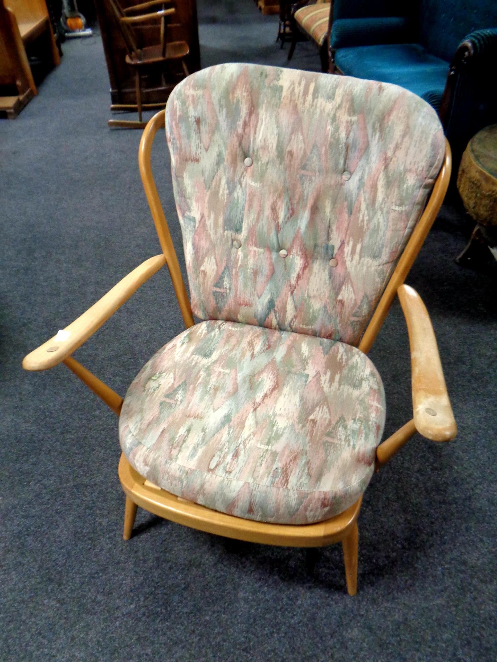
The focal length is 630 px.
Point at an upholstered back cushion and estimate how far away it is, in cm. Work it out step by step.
Location: (297, 193)
Opposite edges: (277, 328), (312, 74)
Apparent size = √((312 − 277)² + (328 − 74)²) = 256 px
True size ≈ 52.9 cm
Depth = focal length × true size / apparent size = 630 × 52.9 / 256 = 130.2 cm
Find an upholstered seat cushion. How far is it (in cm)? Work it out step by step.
Location: (256, 421)
Opposite edges: (123, 407), (379, 433)
Apparent size = √((379 − 123)² + (433 − 407)²) = 257 px
True size ≈ 50.4 cm
Depth = focal length × true size / apparent size = 630 × 50.4 / 257 = 123.5 cm
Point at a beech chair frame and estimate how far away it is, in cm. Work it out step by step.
Location: (234, 527)
Opposite edges: (26, 361), (446, 398)
Apparent size = √((446 − 26)² + (398 − 361)²) = 422 px
True size ≈ 79.7 cm
Depth = focal length × true size / apparent size = 630 × 79.7 / 422 = 119.0 cm
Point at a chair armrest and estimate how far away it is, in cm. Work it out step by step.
Location: (426, 372)
Opposite edges: (407, 286), (439, 441)
Apparent size = √((439 − 407)² + (441 − 286)²) = 158 px
True size ≈ 26.5 cm
Depth = focal length × true size / apparent size = 630 × 26.5 / 158 = 105.7 cm
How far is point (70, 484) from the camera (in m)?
1.63
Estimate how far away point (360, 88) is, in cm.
121.2
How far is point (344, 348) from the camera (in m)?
1.40
